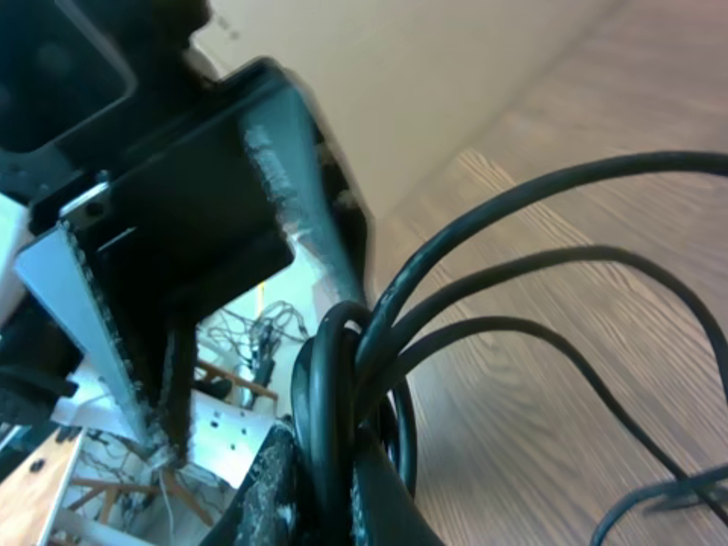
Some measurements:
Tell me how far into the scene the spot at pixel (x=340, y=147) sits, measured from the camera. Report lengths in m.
Close to 0.933 m.

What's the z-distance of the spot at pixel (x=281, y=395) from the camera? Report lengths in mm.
That's 2525 mm.

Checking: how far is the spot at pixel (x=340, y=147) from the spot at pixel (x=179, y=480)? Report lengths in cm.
Around 200.6 cm.

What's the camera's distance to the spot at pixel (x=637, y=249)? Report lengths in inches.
21.6 in from the camera.

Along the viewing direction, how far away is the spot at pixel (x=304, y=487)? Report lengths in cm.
About 7.9 cm from the camera.

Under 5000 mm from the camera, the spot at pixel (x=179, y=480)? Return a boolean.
True

